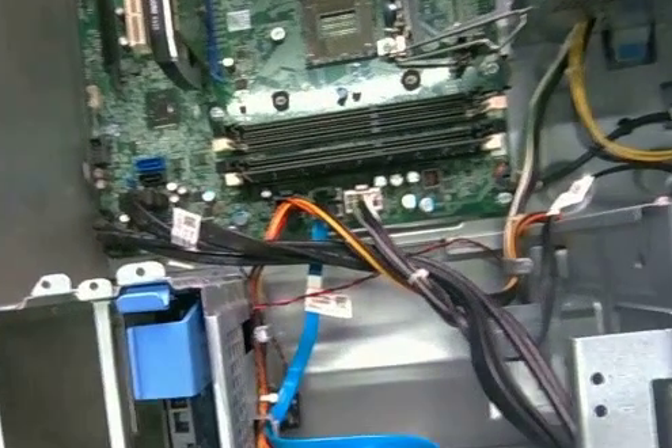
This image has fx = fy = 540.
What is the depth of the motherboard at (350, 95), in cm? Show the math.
Physical size ~ 24.3 cm
Endpoints: (86, 95), (504, 95)
Size in pixels = 504 - 86 = 418 px
Depth = focal length * physical size / size in pixels = 540 * 24.3 / 418 = 31.4 cm
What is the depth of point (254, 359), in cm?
26.5
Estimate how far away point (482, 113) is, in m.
0.291
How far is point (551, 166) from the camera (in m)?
0.301
